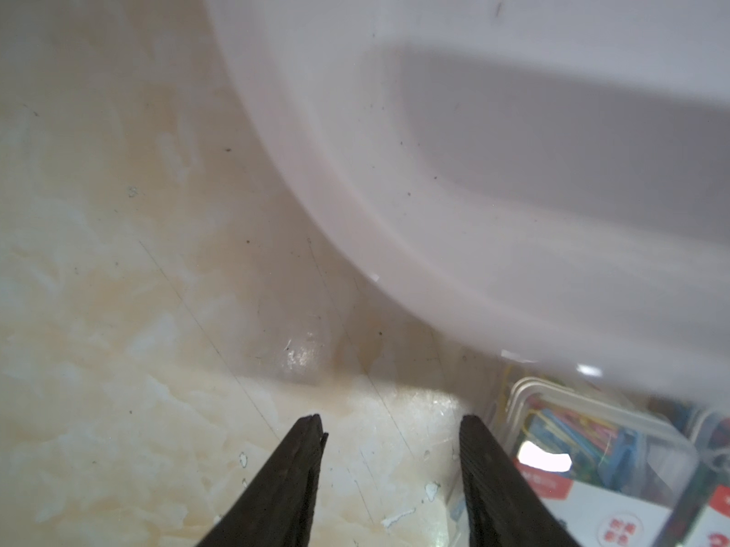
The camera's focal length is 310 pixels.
Prompt: How far does the end case near (607, 455) lie from the point of view of this shot? Use mm.
Response: 83 mm

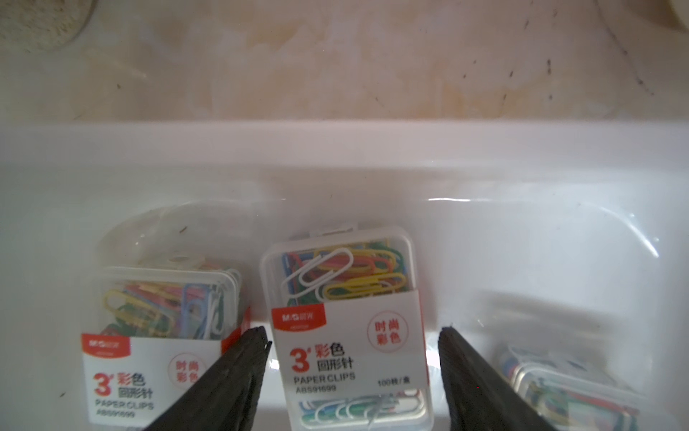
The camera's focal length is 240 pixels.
Prompt: How far does the surface at (457, 297) lie from the point of view of this shot? Use mm.
Response: 99 mm

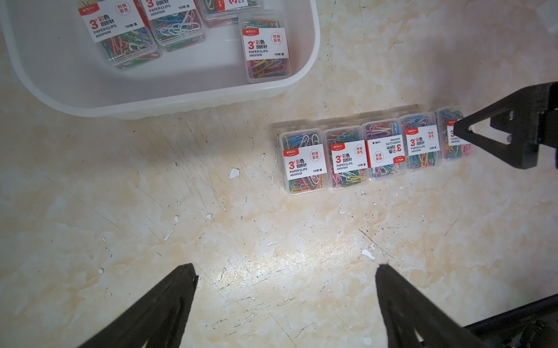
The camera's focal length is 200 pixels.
Prompt: How far does the surface at (232, 276) lie from the point of view of this shot? Use mm.
Response: 233 mm

